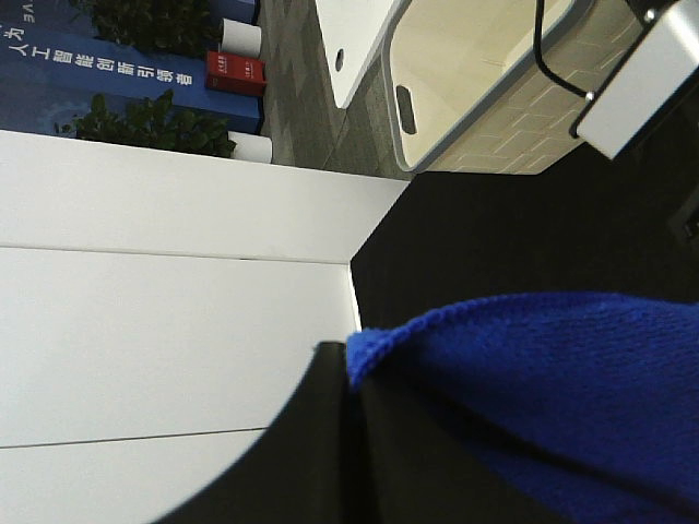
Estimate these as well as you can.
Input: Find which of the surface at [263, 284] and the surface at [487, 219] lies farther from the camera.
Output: the surface at [263, 284]
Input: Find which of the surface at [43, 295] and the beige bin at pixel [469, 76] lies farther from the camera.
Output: the surface at [43, 295]
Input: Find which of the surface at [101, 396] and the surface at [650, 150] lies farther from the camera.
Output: the surface at [101, 396]
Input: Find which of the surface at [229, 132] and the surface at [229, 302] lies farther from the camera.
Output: the surface at [229, 132]
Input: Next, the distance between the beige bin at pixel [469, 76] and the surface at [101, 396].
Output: 86.6 cm
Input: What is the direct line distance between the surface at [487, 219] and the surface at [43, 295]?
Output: 85.8 cm
